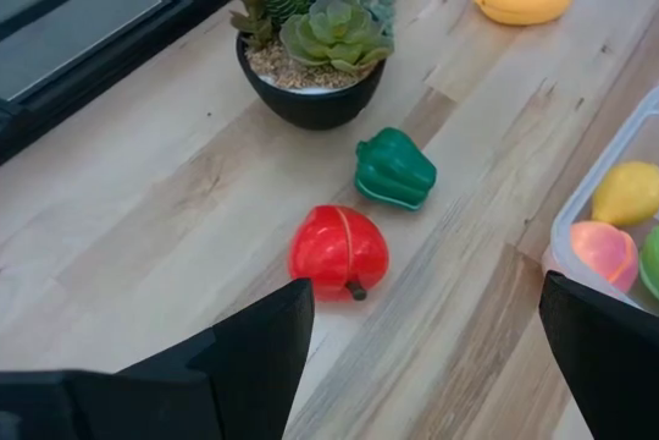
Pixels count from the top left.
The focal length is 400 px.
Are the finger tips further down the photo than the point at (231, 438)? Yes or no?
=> No.
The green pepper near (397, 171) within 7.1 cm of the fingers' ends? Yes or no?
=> no
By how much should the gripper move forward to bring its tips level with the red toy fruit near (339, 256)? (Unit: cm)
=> The approach depth from the fingertips to the red toy fruit near (339, 256) is about 10.3 cm.
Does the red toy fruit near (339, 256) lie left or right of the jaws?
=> The lateral correction needed for the red toy fruit near (339, 256) is to the left.
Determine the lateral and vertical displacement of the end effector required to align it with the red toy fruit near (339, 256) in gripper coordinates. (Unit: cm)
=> Aligning the claw with the red toy fruit near (339, 256) in the tool frame takes 3.7 cm left and 3.6 cm down.
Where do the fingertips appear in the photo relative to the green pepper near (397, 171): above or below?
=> The fingertips appear below the green pepper near (397, 171) in the photo.
